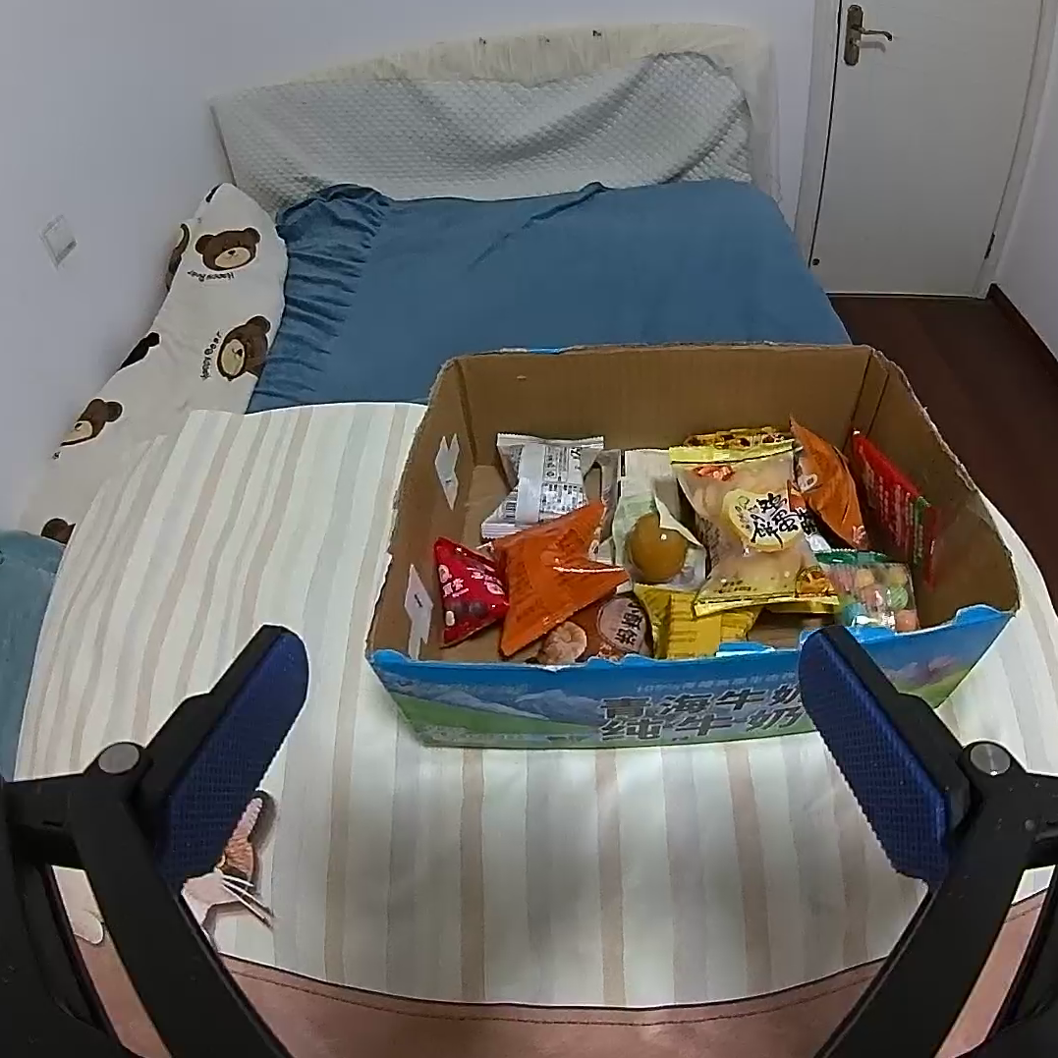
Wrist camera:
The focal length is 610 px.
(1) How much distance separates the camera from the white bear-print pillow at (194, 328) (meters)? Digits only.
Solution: 1.09
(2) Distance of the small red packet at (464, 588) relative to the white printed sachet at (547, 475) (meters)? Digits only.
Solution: 0.11
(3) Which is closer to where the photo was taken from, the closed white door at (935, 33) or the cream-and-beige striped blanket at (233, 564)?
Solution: cream-and-beige striped blanket
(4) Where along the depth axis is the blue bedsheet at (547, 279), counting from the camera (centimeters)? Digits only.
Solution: 120
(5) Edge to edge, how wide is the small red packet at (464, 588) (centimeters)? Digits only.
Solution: 4
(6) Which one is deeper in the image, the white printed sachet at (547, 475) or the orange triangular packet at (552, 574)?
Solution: white printed sachet
